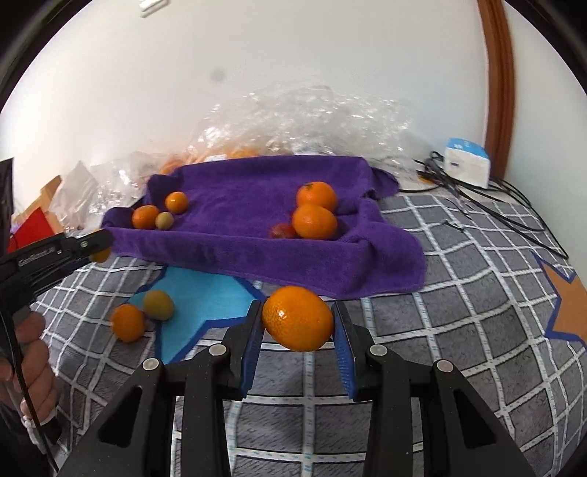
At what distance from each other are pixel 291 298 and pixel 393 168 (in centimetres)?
32.3

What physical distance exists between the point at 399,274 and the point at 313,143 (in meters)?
0.272

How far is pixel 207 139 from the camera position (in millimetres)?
399

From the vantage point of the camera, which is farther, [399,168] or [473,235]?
[399,168]

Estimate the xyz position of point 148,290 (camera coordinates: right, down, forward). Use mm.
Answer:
(-149, 41, 186)

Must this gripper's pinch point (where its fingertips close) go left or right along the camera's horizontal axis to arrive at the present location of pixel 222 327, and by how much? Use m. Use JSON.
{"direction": "left", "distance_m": 0.058}

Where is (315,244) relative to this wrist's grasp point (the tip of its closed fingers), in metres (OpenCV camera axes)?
(0.011, -0.040, 0.029)

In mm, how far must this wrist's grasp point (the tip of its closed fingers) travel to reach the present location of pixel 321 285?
42

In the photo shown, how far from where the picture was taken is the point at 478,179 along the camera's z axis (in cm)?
28.4

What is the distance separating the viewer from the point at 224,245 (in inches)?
7.00

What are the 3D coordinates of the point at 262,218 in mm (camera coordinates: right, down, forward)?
(-41, -35, 252)

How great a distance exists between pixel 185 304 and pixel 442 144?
0.575 metres

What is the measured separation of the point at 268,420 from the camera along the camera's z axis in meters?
0.100

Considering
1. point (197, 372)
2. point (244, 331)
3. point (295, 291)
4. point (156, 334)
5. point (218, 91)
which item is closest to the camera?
point (197, 372)

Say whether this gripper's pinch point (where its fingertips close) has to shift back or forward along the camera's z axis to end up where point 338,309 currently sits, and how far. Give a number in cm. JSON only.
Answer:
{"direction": "back", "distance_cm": 2.4}

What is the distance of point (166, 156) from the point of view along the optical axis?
40.6 cm

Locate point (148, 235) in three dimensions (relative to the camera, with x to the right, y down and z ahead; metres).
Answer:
(-0.156, -0.015, 0.199)

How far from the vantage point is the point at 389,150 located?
0.360 metres

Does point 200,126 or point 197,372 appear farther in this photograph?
point 200,126

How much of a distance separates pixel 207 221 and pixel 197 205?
5.5 centimetres

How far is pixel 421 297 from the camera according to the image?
0.155 metres

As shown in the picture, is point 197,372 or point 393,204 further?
point 393,204

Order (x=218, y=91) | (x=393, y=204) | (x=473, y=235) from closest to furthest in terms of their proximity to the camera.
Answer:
(x=473, y=235)
(x=393, y=204)
(x=218, y=91)

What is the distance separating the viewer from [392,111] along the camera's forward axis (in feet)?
1.069

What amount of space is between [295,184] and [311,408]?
0.277 m

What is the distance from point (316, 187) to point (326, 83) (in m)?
0.312

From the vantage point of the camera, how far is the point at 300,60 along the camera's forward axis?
34.0 centimetres
